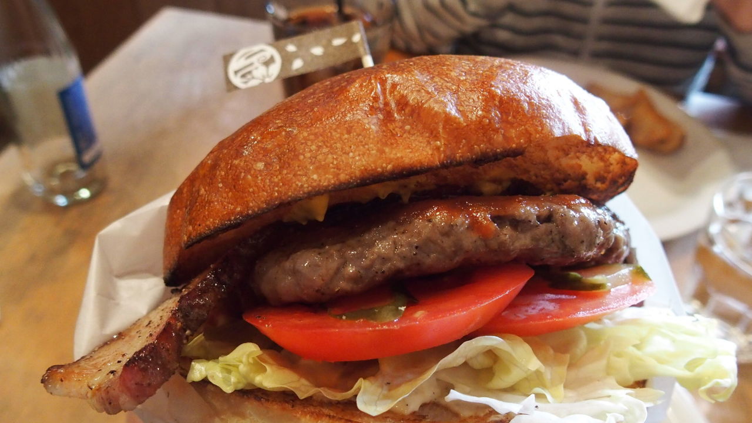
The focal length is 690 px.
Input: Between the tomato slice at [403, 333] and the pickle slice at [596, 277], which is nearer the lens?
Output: The tomato slice.
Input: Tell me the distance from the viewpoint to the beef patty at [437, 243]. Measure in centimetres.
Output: 16.2 cm.
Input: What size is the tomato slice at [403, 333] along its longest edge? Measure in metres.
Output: 0.065 m.
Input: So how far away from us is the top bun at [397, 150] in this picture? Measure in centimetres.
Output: 15.5 cm.
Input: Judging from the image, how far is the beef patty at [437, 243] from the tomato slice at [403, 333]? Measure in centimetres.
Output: 2.3 cm.
